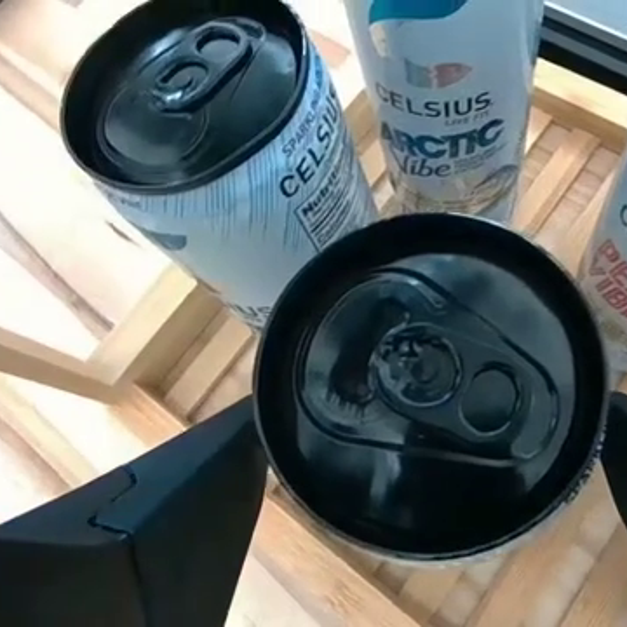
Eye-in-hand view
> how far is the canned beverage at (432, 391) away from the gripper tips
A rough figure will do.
Approx. 2 cm
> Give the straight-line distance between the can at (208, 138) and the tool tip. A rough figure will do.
Approx. 7 cm
